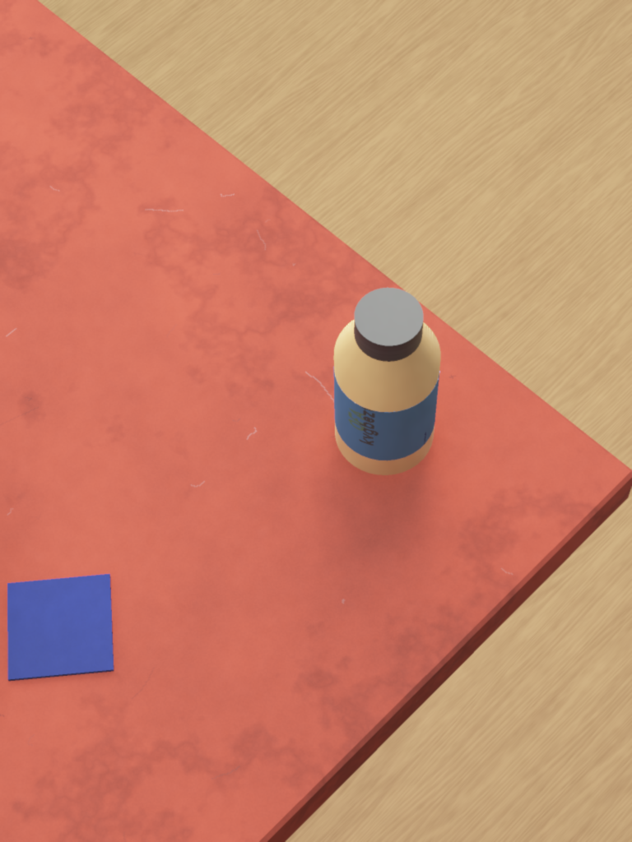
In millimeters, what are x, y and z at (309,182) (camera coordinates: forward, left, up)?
(1879, 7, 266)

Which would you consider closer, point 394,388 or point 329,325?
point 394,388

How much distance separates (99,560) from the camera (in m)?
0.784

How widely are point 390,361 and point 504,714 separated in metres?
0.904

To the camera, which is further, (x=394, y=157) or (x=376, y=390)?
(x=394, y=157)

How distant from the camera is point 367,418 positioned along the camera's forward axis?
759 millimetres

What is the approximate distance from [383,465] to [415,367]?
2.93 inches

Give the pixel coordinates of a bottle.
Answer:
[386, 384]

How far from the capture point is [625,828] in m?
1.516

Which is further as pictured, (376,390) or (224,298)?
(224,298)

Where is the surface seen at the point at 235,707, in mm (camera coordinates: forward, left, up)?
(748, 36, -128)

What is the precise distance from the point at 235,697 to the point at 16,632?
105 millimetres

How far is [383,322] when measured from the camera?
2.379 ft

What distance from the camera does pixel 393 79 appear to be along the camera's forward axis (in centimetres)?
195.1

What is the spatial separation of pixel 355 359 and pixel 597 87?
129.0 cm

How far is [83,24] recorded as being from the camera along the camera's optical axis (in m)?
2.000

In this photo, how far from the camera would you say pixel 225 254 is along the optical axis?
0.869 m

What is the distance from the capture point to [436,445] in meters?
0.812
